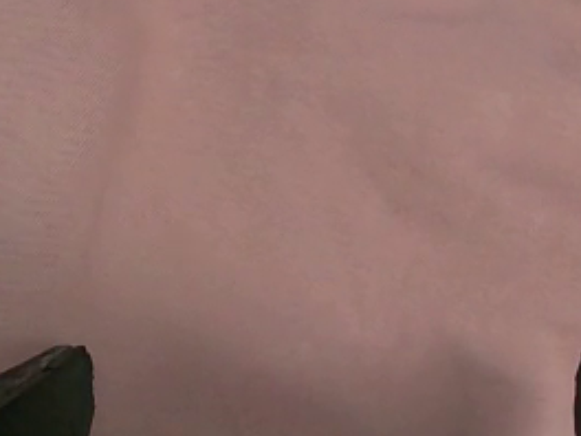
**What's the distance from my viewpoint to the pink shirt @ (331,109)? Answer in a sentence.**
It's roughly 19.5 cm from the lens.

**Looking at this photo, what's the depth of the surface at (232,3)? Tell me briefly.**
About 20.1 cm from the camera.

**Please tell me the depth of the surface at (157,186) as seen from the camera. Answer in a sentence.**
That's 18.8 cm.

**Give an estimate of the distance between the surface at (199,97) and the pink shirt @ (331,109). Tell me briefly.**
About 2.9 cm.

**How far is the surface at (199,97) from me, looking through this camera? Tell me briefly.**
19.5 cm from the camera.

